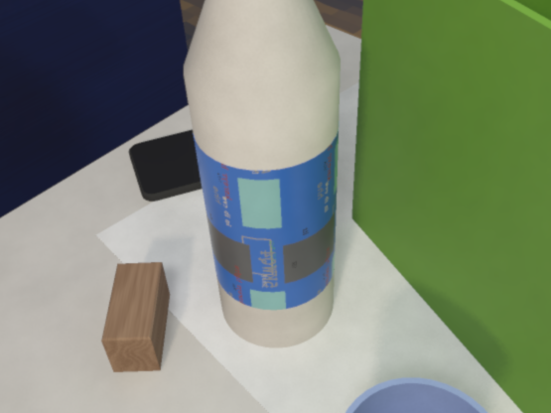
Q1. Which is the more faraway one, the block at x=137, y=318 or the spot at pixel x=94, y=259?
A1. The spot at pixel x=94, y=259.

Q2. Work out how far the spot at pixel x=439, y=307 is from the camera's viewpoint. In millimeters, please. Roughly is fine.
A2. 426 mm.

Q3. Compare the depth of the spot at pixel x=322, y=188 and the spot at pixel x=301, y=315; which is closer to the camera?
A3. The spot at pixel x=322, y=188.

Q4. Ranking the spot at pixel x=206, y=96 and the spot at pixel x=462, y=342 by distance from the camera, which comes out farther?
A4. The spot at pixel x=462, y=342.

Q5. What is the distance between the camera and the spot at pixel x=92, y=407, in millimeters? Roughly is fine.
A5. 395 mm.

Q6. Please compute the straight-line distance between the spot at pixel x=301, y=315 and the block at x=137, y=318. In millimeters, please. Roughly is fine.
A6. 99 mm.

